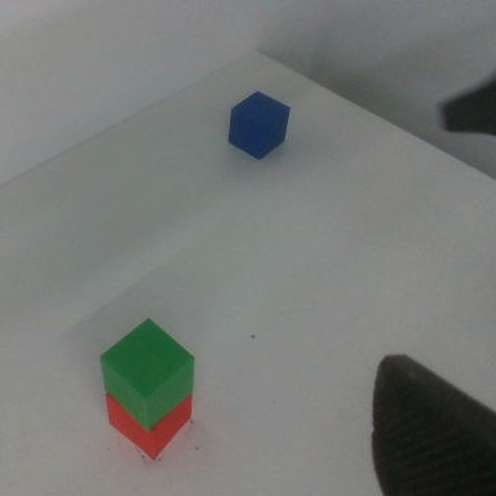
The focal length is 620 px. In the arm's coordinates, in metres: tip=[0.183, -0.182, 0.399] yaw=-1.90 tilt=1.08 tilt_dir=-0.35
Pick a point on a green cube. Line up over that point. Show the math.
Green cube: at (145, 365)
Spot straight below the gripper: below the image
Offset right in the image ≈ -0.010 m
Offset up in the image ≈ 0.183 m
Image right, in the arm's axes = (cos(yaw), sin(yaw)) = (cos(-1.90), sin(-1.90)) = (-0.323, -0.946)
Image up, in the arm's axes = (-sin(yaw), cos(yaw)) = (0.946, -0.323)
Move = offset right × image right + offset up × image up = -0.010 × (-0.323, -0.946) + 0.183 × (0.946, -0.323) = (0.176, -0.050) m
Target = tip + move = (0.183, -0.182) + (0.176, -0.050) = (0.359, -0.232) m
Length of the move = √(0.176² + (-0.050)²) = 0.183 m
Already lined up (within 0.02 m)? 0.183 ≥ 0.02, so no
